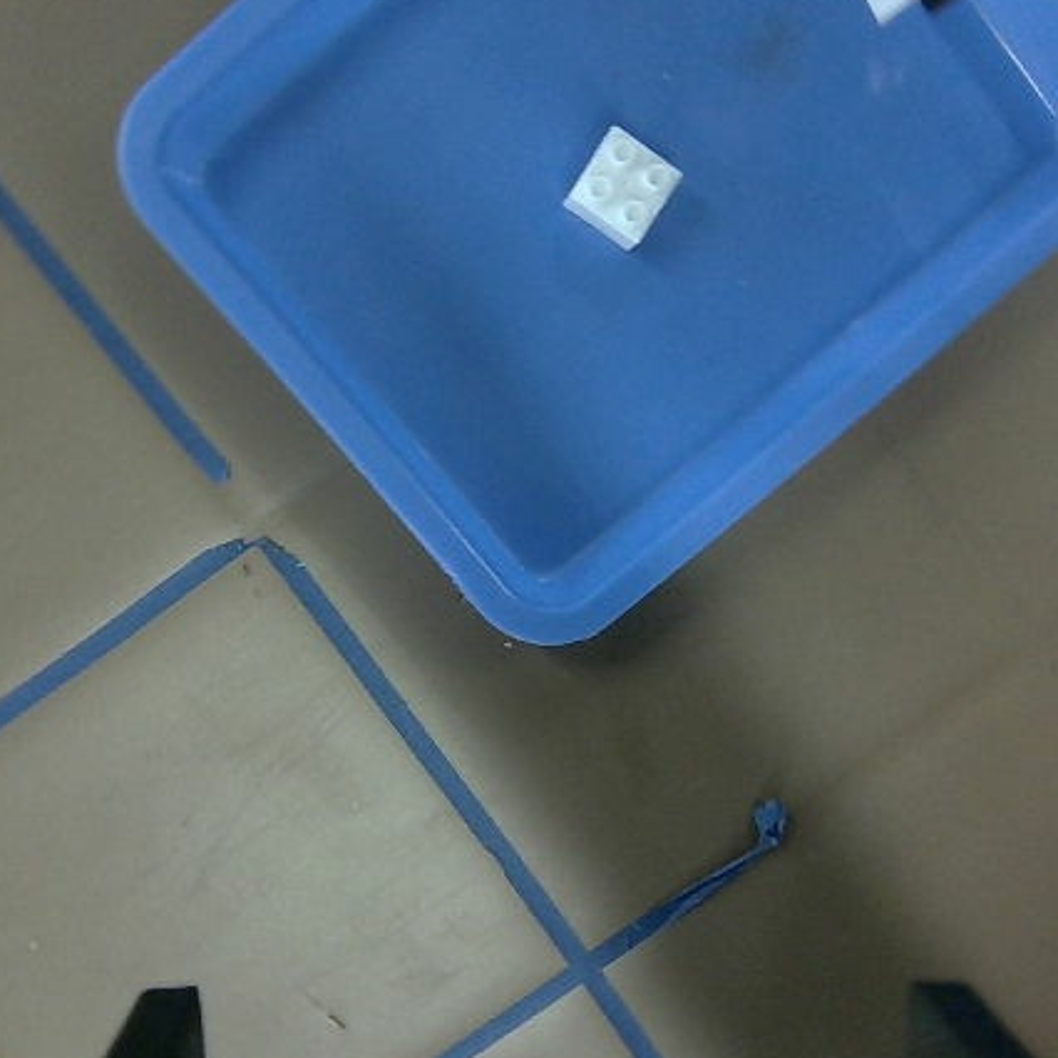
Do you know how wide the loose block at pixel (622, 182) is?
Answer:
0.034 m.
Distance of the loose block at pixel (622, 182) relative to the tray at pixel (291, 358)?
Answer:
0.147 m.
